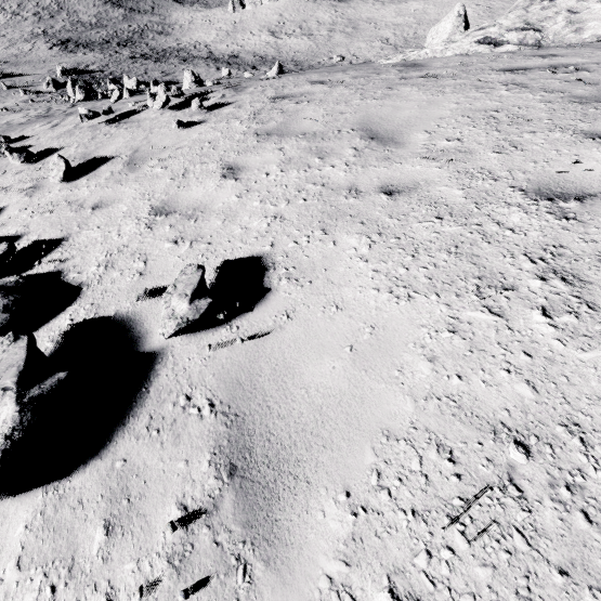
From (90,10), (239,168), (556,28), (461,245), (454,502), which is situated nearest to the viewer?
(454,502)

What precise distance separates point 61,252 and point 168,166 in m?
2.08

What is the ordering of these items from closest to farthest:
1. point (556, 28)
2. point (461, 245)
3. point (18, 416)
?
point (18, 416)
point (461, 245)
point (556, 28)

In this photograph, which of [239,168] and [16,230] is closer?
[239,168]

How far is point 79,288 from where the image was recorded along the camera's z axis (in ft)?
12.1

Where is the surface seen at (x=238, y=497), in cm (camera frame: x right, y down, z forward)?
(-33, 105, 185)

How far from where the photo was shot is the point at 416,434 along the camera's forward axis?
1.85 metres

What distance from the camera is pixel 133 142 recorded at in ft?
22.2

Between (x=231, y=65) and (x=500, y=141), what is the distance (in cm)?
5012

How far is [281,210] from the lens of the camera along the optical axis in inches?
147

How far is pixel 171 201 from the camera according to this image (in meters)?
4.53

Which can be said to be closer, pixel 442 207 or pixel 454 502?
pixel 454 502

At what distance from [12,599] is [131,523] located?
25.8 inches

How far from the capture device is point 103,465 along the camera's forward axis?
7.17 ft

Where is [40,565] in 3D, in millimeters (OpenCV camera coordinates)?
(-1393, 1421, 1878)

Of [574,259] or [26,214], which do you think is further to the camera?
[26,214]

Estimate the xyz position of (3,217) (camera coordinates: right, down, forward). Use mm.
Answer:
(-4894, -1381, 5733)

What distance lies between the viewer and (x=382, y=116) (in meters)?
4.86

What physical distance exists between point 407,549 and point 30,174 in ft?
28.9

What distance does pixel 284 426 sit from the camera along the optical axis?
2.07 meters

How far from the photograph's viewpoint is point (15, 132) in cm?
1164

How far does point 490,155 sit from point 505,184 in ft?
1.93

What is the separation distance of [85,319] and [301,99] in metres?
5.53
